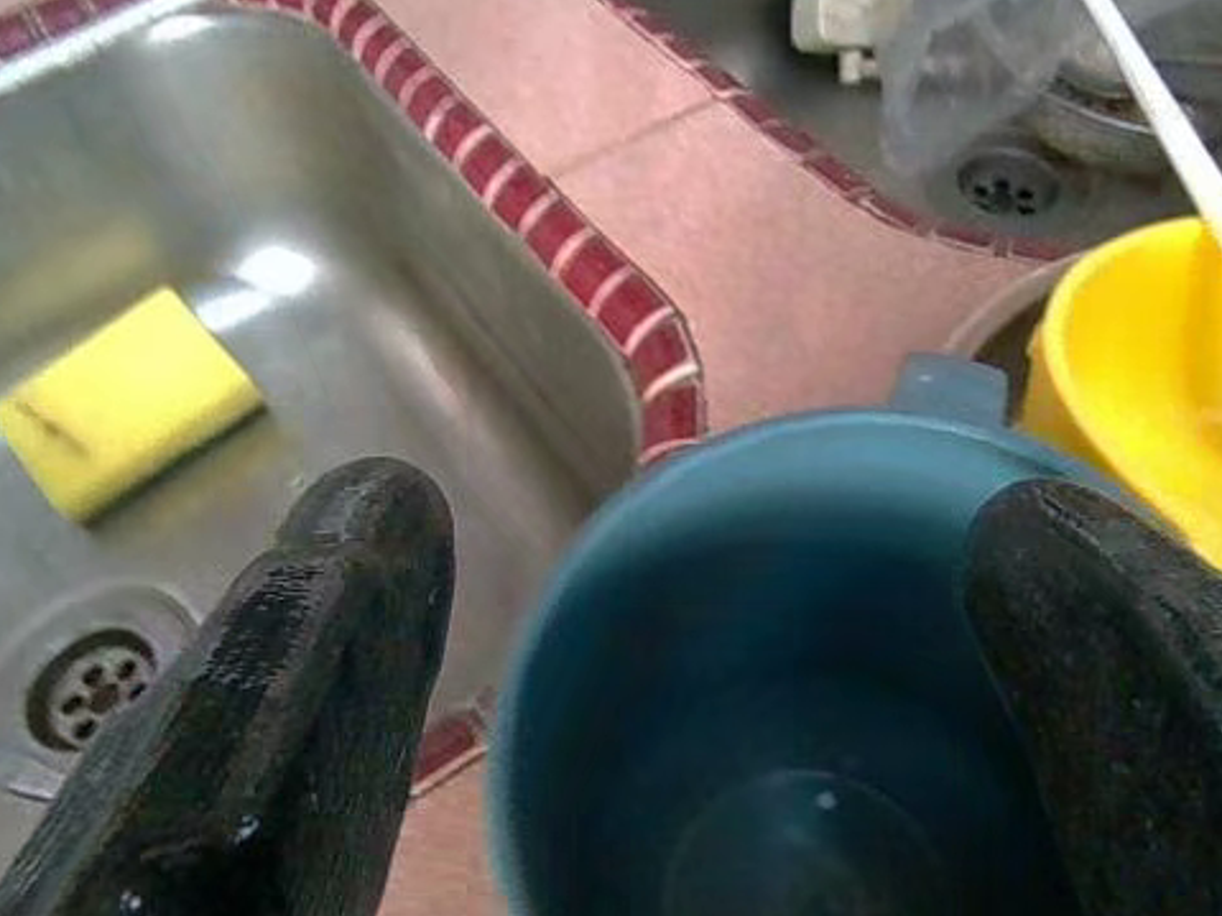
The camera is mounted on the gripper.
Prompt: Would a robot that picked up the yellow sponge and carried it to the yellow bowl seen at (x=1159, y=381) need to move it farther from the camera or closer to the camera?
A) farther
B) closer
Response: B

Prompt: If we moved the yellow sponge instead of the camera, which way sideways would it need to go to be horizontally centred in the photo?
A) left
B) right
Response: B

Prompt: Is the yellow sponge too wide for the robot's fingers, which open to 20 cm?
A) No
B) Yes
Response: A

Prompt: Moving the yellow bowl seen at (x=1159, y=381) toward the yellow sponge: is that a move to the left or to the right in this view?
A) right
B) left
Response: B

